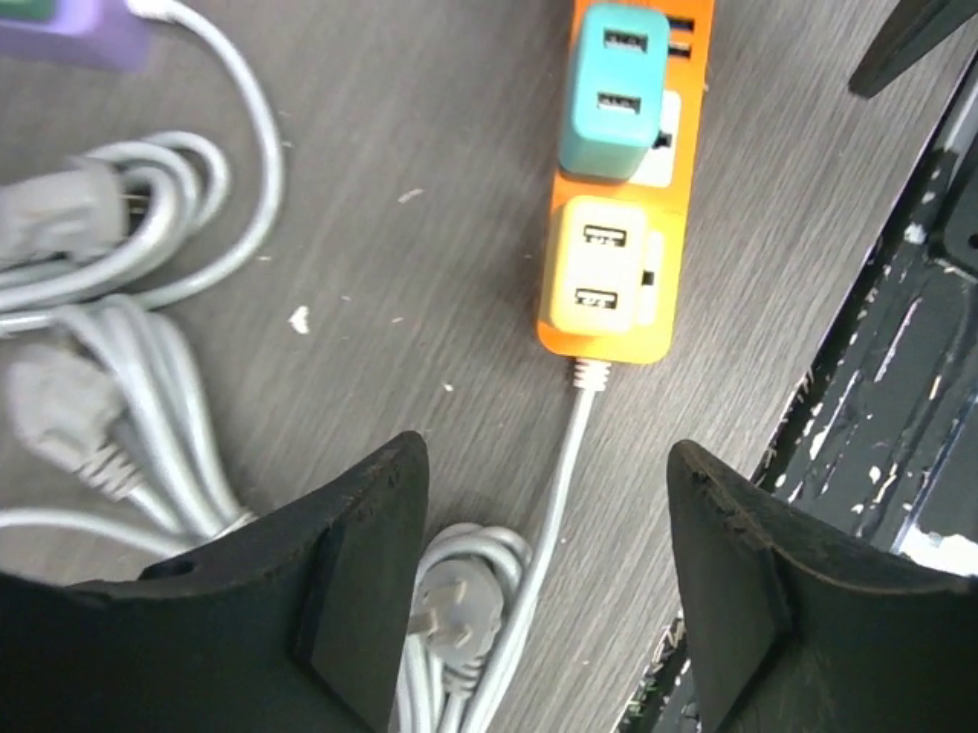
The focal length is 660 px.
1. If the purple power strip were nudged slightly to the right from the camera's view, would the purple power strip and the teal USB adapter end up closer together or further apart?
closer together
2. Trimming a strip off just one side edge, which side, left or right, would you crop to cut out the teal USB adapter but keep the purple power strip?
right
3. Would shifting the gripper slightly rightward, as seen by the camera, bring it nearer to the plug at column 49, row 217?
no
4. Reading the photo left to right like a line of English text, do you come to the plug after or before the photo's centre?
before
